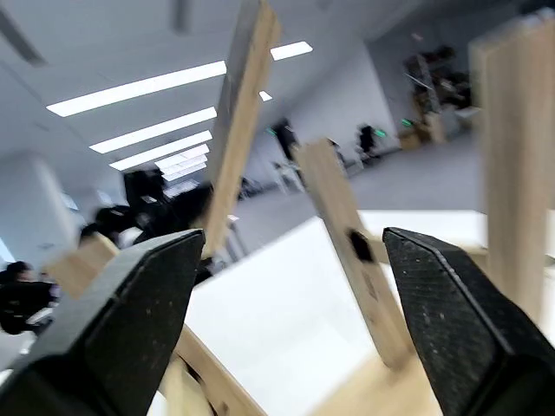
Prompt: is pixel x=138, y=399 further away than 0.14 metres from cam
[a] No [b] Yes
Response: a

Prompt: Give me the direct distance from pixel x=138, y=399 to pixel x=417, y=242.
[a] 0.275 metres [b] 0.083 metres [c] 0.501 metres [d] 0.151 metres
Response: b

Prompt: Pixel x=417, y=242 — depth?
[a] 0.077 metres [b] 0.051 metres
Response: a

